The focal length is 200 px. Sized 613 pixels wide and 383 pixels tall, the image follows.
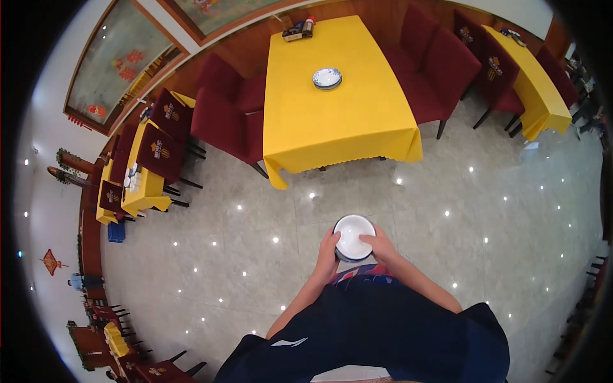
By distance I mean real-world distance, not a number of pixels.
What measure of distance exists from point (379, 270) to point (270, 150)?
774 millimetres

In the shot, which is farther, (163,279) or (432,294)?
(163,279)

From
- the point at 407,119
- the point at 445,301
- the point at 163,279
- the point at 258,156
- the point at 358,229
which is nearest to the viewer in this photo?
the point at 445,301

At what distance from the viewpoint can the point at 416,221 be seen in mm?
1388

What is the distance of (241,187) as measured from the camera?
1.850 metres

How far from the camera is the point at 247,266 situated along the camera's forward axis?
1.618m

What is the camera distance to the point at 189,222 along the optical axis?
1918mm

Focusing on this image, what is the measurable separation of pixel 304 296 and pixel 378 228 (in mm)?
257

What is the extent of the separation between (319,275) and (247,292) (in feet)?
4.939

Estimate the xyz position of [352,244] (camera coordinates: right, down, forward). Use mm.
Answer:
(93, 129, 502)

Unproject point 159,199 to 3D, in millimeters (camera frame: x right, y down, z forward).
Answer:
(-1574, 31, 1499)

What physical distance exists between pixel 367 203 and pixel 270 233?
85.4 cm

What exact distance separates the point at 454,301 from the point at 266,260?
1.508 meters

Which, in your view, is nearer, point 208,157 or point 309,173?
point 309,173

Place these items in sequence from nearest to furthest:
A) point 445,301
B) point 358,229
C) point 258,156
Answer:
point 445,301, point 358,229, point 258,156

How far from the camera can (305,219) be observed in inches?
64.77

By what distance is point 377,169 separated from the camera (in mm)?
1560

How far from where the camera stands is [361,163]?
5.290 ft

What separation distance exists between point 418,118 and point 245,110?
1281 millimetres

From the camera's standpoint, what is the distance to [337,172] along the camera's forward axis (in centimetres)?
165.0

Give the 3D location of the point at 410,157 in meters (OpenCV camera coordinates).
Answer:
(0.552, -0.228, 1.049)

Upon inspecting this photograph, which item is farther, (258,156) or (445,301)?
(258,156)

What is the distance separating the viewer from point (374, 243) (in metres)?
0.468
